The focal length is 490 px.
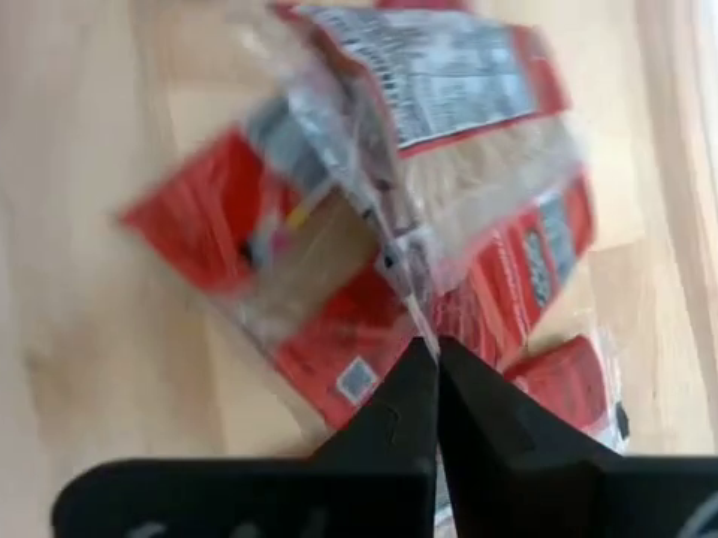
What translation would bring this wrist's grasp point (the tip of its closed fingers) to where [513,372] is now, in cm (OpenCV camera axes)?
(4.8, 2.5, 9.5)

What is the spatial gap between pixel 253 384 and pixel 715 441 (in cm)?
27.5

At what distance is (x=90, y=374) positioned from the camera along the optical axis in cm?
15.2

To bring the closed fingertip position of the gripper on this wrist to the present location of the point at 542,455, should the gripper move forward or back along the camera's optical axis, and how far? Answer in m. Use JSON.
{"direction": "back", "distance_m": 0.052}

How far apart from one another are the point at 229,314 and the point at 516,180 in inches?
4.32

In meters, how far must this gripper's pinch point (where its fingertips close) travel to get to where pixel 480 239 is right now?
0.057

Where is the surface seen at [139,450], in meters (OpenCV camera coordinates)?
(-0.068, 0.057, 0.155)

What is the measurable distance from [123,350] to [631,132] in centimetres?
26.2

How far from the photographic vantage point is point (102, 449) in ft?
0.497

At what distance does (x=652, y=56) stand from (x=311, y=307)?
0.242 meters

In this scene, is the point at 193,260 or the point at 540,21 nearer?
the point at 193,260

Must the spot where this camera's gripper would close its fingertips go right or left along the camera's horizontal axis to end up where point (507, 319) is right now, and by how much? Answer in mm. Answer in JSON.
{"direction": "right", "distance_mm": 32}

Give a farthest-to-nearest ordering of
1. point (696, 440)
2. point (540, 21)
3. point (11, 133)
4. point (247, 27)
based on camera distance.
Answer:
1. point (696, 440)
2. point (540, 21)
3. point (247, 27)
4. point (11, 133)

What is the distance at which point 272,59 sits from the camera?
0.178 metres

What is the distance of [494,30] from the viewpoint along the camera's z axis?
0.587 feet

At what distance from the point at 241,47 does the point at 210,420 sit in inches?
5.08

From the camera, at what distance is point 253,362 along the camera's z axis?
0.170 m

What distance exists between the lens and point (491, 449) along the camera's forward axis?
63 millimetres

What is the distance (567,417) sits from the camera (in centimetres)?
20.8

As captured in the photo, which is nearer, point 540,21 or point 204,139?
point 204,139

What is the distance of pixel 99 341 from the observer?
0.502 ft

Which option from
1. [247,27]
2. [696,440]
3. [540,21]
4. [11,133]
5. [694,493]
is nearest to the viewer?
[694,493]

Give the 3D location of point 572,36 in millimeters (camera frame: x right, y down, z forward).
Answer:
(108, -117, 237)

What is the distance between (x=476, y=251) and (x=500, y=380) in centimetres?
7.6

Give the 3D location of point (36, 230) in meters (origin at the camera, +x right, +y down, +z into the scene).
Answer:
(-0.094, -0.011, 0.149)

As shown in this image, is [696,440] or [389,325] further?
[696,440]

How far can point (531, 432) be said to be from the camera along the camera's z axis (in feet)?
0.202
